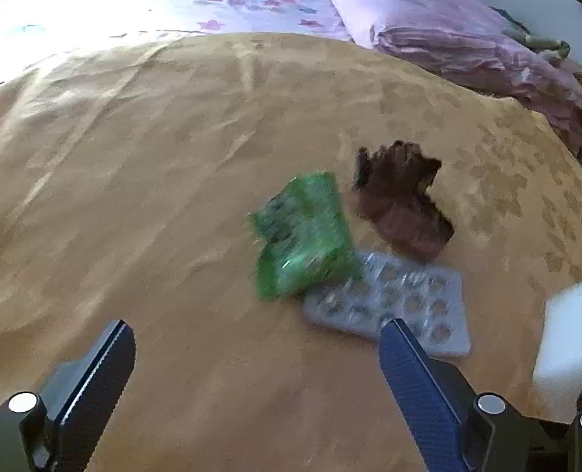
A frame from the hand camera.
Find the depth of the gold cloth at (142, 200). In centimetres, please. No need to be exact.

20 centimetres.

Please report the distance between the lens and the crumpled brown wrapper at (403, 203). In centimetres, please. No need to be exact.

23 centimetres.

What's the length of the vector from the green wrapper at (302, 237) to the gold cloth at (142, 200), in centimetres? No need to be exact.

9 centimetres.

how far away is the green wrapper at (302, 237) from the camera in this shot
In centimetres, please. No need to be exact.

18 centimetres.

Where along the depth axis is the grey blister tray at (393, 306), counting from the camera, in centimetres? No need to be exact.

20 centimetres.

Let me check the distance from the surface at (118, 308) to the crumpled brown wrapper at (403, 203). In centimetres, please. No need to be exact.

17 centimetres.

